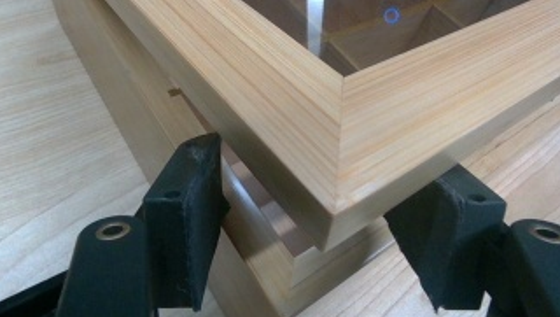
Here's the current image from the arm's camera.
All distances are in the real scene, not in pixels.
### What's the distance between the point at (62,84) and the point at (55,140)?
~39 millimetres.

### does the point at (55,140) sit further than 400 millimetres away from the lens
Yes or no?
No.

### Does the point at (419,156) lie farther from the camera than the point at (62,84)? Yes or no?
No.

